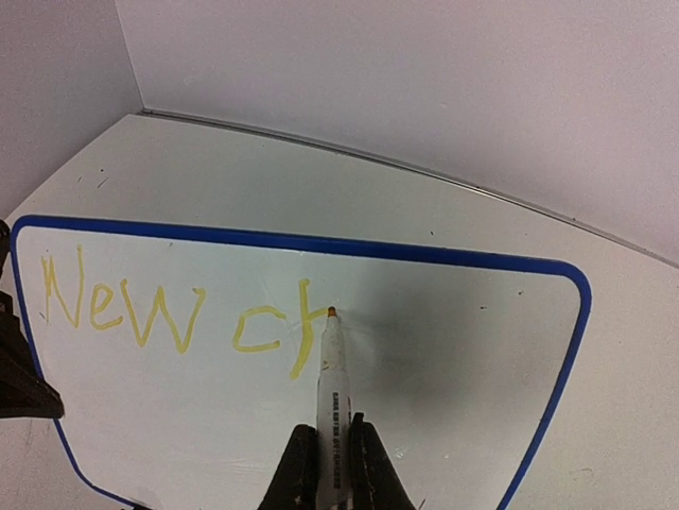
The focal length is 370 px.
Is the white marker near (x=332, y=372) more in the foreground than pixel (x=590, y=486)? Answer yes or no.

yes

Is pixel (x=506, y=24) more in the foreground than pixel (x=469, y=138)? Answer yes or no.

yes

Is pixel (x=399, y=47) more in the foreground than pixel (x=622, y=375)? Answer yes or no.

no

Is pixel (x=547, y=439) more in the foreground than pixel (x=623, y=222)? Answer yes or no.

yes

